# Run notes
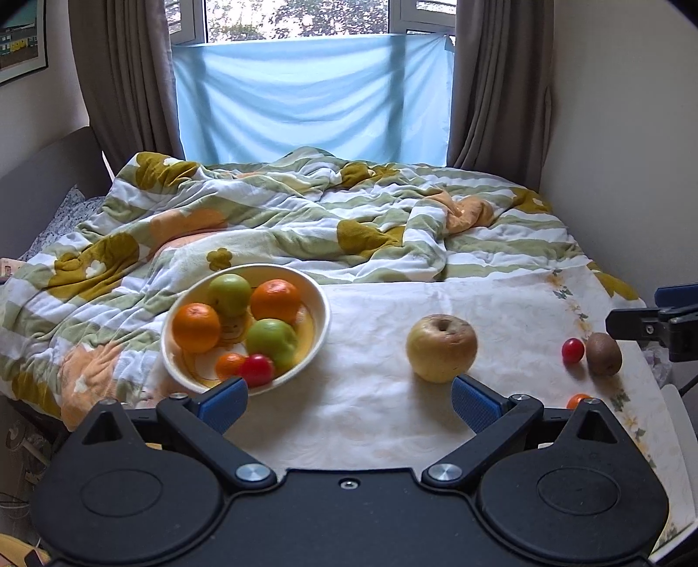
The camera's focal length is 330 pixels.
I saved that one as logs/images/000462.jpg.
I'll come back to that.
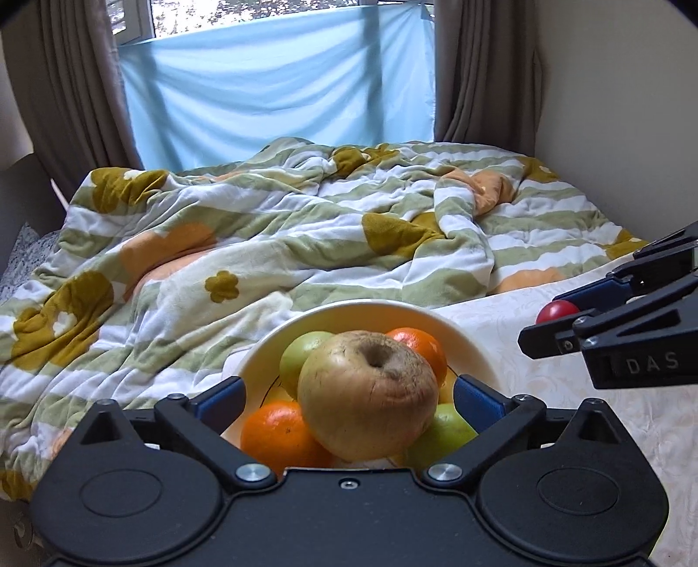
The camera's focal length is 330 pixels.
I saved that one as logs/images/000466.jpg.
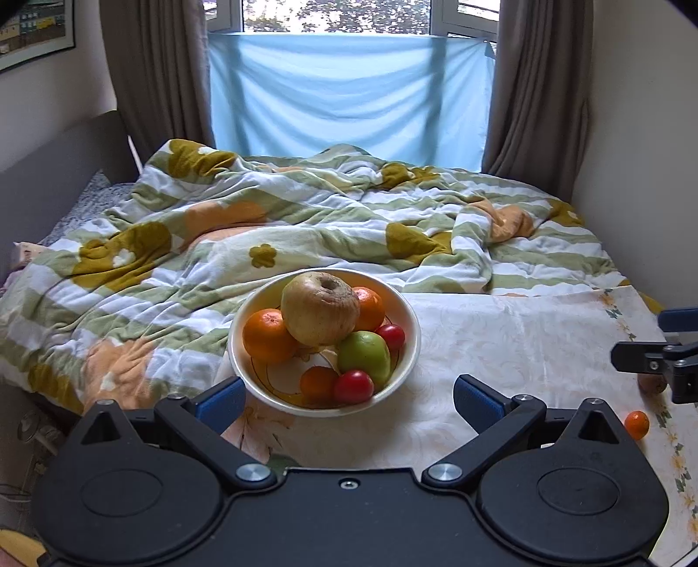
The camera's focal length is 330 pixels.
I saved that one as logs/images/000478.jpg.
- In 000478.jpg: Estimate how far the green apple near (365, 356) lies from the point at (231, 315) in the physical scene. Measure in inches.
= 16.9
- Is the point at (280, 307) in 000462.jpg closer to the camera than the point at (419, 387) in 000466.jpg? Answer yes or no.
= no
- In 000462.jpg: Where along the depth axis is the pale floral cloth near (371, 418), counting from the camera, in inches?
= 11.3
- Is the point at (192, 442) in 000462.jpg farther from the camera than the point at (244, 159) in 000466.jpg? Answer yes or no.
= no
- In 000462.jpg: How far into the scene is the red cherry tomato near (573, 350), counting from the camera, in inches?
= 12.3
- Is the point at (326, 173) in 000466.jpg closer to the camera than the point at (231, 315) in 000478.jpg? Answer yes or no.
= no
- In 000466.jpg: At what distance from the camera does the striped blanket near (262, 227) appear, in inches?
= 27.7
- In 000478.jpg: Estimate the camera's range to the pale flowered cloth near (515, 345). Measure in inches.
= 13.6
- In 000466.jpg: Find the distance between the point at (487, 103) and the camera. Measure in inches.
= 41.9
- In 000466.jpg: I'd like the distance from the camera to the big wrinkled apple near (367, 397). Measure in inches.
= 5.2
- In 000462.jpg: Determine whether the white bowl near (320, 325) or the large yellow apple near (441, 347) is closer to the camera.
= large yellow apple
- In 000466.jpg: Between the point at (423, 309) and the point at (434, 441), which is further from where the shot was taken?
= point at (423, 309)
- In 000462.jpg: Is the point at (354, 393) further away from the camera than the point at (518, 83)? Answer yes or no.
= no
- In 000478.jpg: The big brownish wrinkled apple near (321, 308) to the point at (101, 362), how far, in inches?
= 22.4
